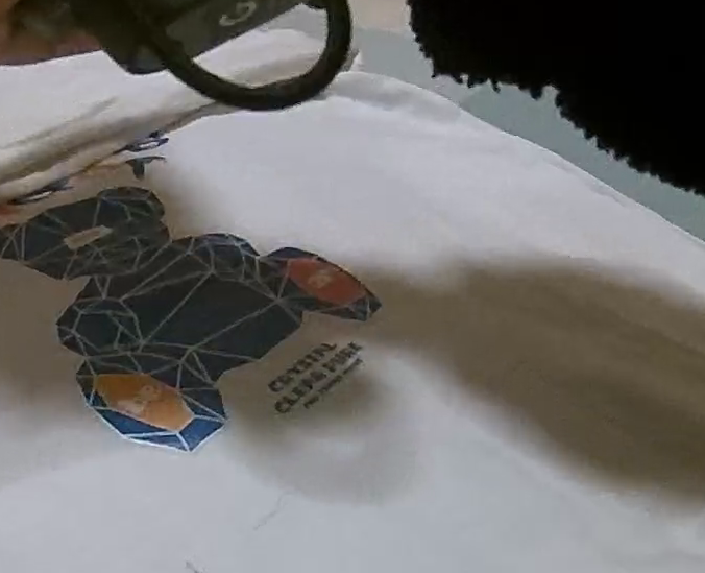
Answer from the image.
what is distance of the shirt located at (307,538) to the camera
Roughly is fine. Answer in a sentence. The shirt located at (307,538) sits about 17 centimeters away.
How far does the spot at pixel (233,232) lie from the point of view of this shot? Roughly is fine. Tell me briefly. 27 centimeters or so.
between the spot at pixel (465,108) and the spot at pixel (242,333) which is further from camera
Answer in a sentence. The spot at pixel (465,108) is the more distant one.
